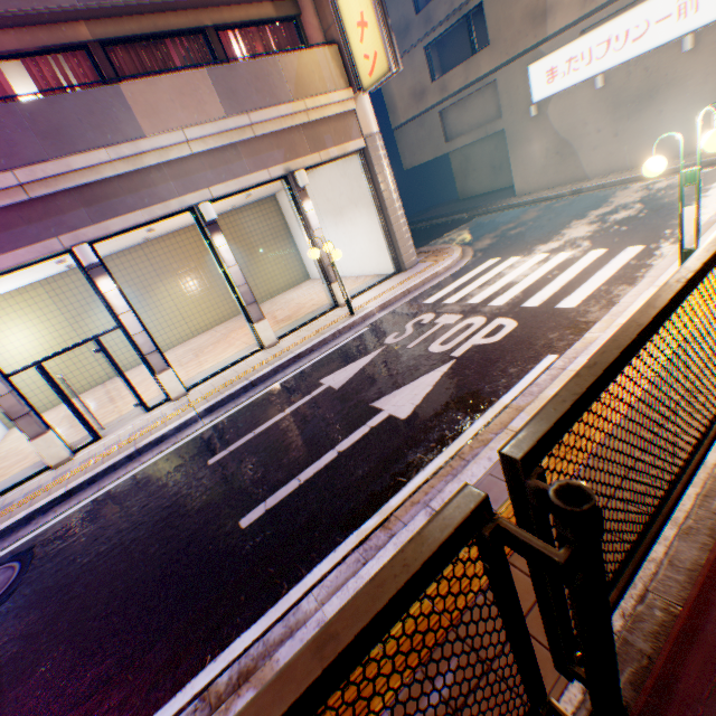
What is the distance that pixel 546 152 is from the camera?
1681 centimetres

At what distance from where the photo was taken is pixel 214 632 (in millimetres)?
3568

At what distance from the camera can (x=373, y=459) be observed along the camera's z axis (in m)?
5.00

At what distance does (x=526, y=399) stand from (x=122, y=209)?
9409mm

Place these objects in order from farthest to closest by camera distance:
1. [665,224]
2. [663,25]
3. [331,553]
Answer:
1. [663,25]
2. [665,224]
3. [331,553]

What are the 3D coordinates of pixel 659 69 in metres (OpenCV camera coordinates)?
(10.70, -10.22, 12.70)

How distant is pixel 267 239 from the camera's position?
17.6 metres

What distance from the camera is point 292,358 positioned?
938 centimetres

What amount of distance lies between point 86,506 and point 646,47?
21223mm

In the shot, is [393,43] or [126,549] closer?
[126,549]

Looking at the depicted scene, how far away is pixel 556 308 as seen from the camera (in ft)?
22.9

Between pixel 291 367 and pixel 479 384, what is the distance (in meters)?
5.12

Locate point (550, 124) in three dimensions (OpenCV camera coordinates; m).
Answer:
(8.68, -10.49, 16.09)

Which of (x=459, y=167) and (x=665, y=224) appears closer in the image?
(x=665, y=224)

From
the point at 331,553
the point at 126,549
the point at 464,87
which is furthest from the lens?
the point at 464,87

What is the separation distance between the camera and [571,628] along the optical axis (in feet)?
4.30

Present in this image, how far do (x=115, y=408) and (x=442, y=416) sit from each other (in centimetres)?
1044

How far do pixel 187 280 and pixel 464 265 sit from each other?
11.9 metres

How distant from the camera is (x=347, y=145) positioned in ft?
36.6

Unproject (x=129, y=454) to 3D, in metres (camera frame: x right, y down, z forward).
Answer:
(-4.90, 2.07, 7.66)

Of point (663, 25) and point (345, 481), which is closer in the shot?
point (345, 481)

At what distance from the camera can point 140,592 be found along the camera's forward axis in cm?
438

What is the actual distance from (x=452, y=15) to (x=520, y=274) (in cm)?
1602
